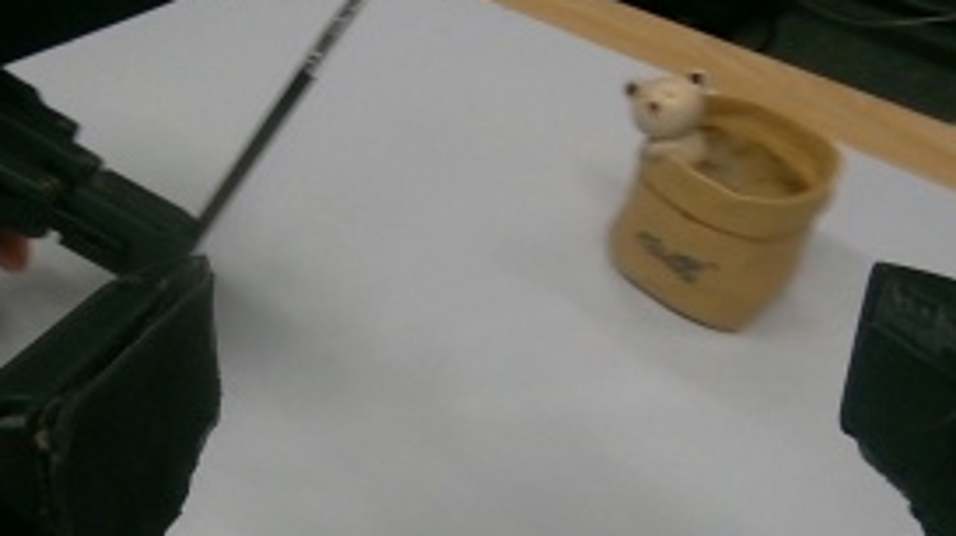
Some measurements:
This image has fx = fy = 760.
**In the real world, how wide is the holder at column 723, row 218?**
0.075 metres

